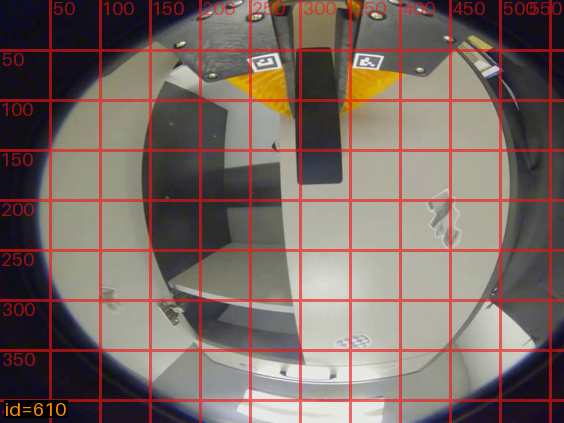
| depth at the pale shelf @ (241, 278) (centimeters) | 33 |
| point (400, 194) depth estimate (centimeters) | 14 |
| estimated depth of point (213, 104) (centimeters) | 41 |
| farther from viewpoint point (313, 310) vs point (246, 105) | point (246, 105) |
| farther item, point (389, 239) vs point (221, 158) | point (221, 158) |
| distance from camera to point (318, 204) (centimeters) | 17 |
